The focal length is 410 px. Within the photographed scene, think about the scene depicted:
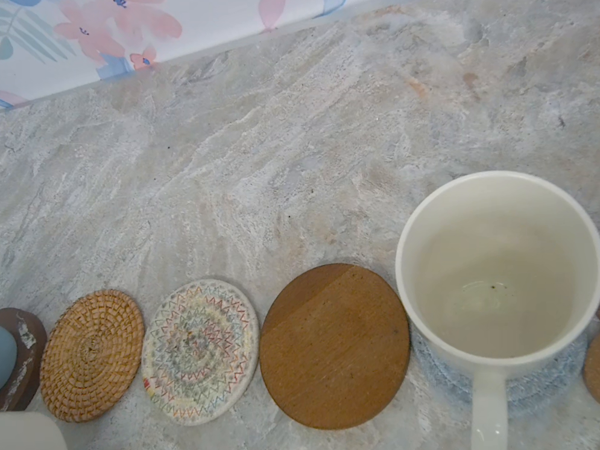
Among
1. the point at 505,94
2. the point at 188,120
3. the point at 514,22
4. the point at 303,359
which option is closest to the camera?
the point at 303,359

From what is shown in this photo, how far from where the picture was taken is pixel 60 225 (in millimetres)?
450

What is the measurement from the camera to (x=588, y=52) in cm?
30.8

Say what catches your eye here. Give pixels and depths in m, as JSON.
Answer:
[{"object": "rattan coaster", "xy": [90, 356], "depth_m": 0.355}]

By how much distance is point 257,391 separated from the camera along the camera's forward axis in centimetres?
29.1

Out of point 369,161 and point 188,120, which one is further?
point 188,120

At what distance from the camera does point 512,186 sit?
179 mm

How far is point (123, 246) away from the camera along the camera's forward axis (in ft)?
1.32

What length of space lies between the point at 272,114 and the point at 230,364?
0.735 ft

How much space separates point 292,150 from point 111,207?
19.7 centimetres

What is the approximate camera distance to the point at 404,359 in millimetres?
251

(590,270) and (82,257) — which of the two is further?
(82,257)

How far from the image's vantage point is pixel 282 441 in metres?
0.27

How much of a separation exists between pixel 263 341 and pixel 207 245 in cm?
10.9

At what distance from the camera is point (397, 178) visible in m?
0.32

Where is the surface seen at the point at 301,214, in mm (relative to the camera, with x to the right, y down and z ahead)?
(2, -7, 343)

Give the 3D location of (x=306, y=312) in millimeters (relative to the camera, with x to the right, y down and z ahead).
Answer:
(5, 60, 291)

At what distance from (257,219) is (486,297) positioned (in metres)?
0.20
